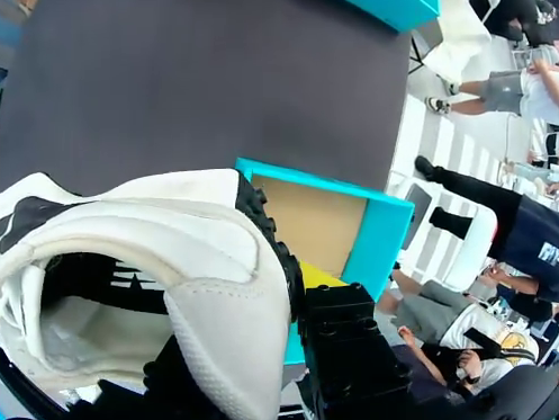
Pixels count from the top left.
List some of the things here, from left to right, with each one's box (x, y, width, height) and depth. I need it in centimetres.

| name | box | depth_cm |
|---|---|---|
| teal shoe box | [235, 159, 179, 206] | 42.9 |
| white chair | [390, 177, 107, 115] | 80.9 |

